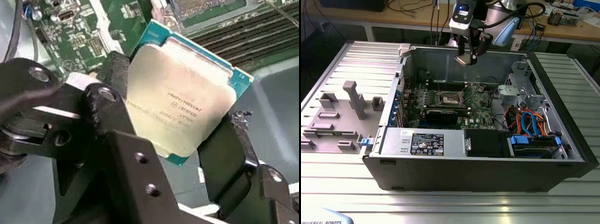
The point at <61, 93> and the cpu at pixel <181, 98> sit about 51 mm from each other.
The nearer to the camera, of the cpu at pixel <181, 98> and the point at <61, 93>, is the point at <61, 93>.
The point at <20, 141> lies at roughly 100 mm from the camera.
The point at <161, 220> appears at a camera distance of 71 mm.
